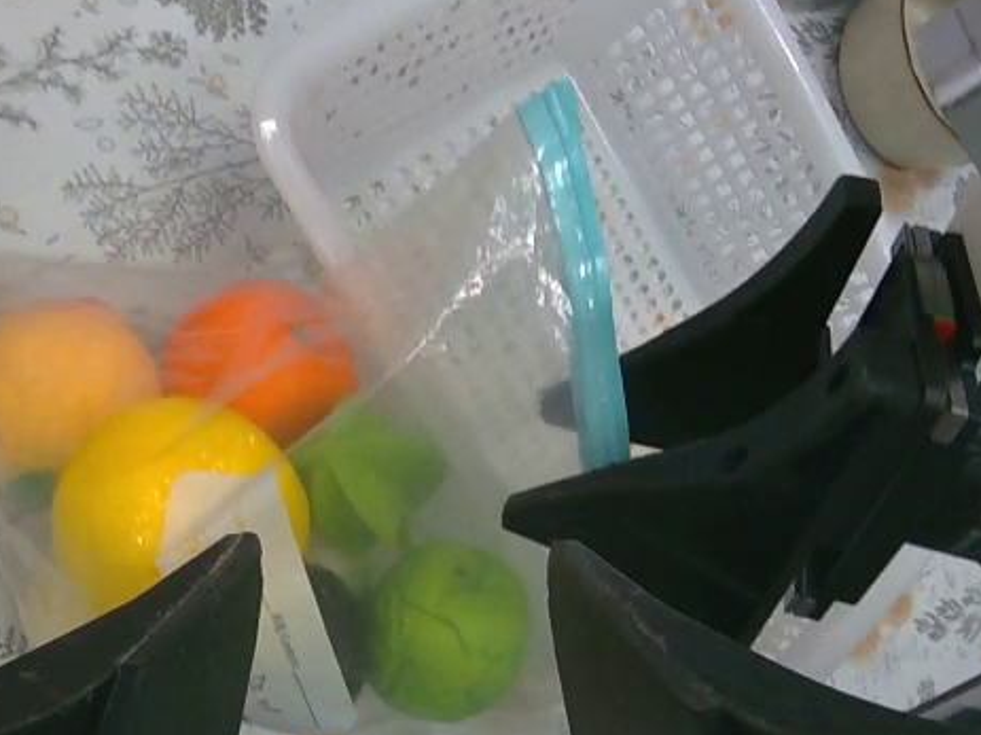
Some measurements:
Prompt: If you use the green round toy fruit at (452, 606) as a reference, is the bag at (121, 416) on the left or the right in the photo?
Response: left

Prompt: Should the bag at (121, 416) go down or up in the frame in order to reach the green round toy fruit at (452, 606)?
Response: down

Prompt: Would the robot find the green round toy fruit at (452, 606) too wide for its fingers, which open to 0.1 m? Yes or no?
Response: no

